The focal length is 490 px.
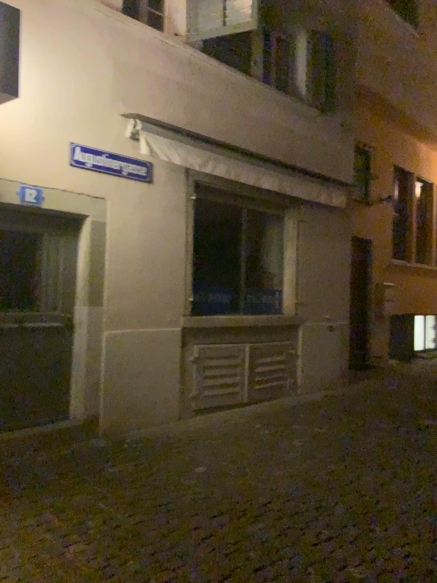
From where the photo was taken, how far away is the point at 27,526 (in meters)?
2.97

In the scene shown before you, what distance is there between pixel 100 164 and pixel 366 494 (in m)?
3.66

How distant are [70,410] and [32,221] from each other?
5.81ft

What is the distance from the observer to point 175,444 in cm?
444

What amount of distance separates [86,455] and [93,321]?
1243mm

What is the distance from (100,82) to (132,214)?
4.20ft

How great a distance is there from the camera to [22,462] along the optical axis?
3.85 metres

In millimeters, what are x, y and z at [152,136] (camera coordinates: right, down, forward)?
(-650, -1483, 4871)

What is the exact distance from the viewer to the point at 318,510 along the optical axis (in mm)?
3359

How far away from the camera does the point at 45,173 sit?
429 centimetres

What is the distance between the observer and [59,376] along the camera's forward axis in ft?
14.9

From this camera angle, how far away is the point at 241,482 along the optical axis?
373cm

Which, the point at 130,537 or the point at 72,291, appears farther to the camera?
the point at 72,291

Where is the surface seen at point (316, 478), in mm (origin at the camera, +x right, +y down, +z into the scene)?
(790, 1542, 3896)

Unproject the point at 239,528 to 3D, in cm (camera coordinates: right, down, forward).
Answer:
(13, 153, 307)

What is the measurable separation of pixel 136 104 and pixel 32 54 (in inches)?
44.3

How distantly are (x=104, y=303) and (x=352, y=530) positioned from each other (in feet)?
9.54

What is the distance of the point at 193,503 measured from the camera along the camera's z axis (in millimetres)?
3361

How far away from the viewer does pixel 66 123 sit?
14.4ft
